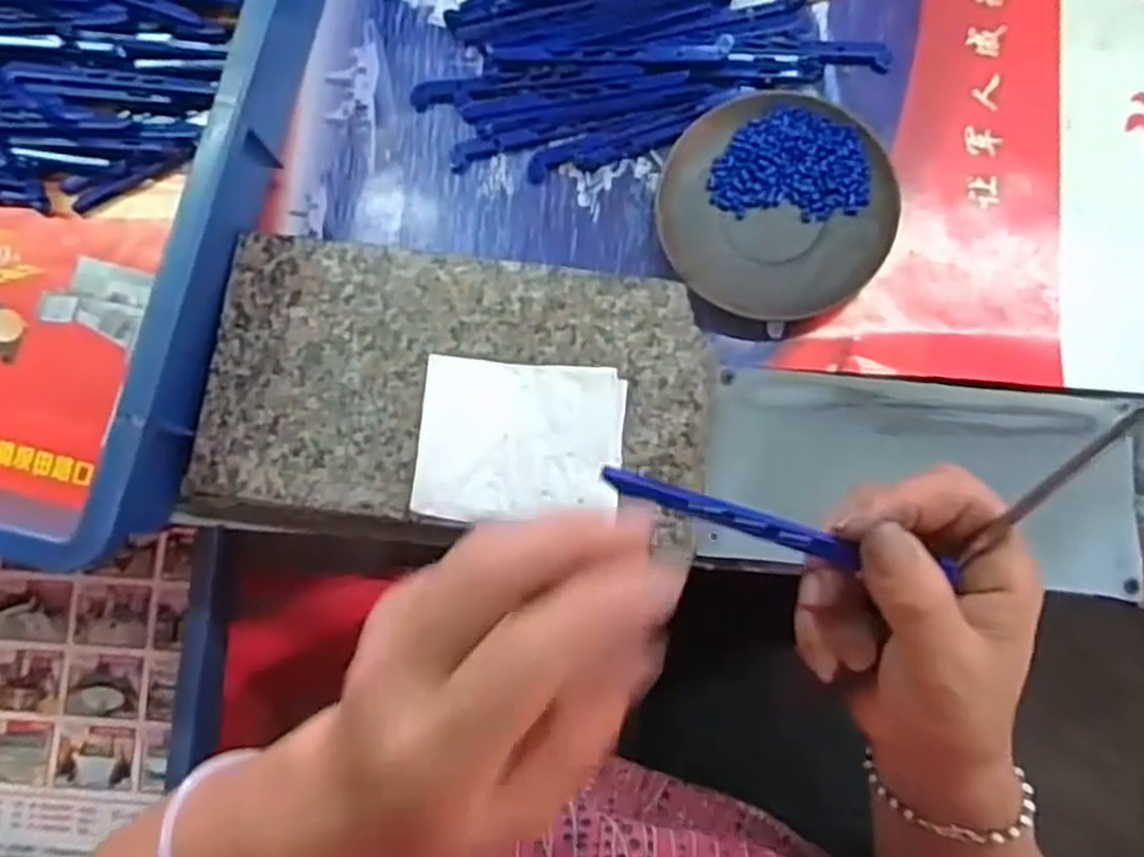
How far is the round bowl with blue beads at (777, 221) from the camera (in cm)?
41.7
